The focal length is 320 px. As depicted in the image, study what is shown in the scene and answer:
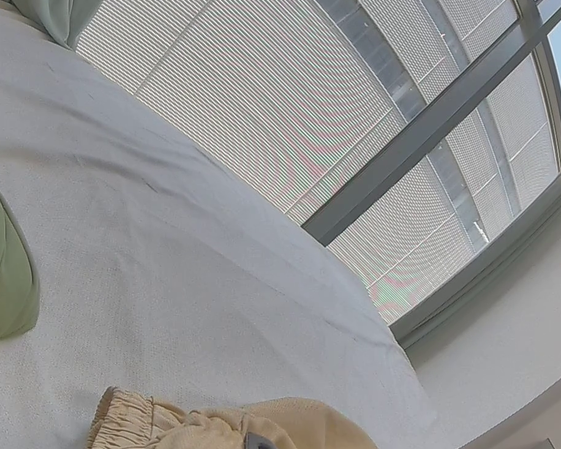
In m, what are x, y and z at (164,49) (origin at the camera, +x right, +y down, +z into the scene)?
(-0.383, -0.627, 1.009)

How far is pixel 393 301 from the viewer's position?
1.95 m

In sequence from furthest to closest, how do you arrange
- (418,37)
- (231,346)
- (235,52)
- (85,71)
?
(418,37) > (235,52) > (85,71) > (231,346)

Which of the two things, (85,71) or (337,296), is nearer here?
(85,71)

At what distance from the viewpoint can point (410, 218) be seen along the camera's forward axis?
1.66 meters

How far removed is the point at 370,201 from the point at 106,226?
4.270 feet

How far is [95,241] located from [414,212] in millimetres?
1611

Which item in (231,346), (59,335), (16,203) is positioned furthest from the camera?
(231,346)

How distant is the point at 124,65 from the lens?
3.222ft

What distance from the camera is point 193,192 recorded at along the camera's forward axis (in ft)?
2.21

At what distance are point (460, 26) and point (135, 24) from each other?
139.0 centimetres

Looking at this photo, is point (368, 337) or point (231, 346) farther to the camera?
point (368, 337)

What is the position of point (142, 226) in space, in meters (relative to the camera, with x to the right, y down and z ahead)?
(-0.186, -0.001, 0.406)

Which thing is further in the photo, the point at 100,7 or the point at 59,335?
the point at 100,7

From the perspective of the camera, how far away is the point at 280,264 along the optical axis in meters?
0.77

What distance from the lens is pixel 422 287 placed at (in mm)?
1961

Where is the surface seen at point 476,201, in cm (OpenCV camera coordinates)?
(114.3, -16.1, 174.3)

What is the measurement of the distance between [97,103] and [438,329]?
2.17 meters

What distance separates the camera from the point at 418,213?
1655mm

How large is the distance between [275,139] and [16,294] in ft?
4.07

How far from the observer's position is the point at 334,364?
573mm

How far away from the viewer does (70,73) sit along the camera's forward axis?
2.090 feet

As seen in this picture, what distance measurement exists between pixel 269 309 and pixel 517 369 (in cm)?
184.3
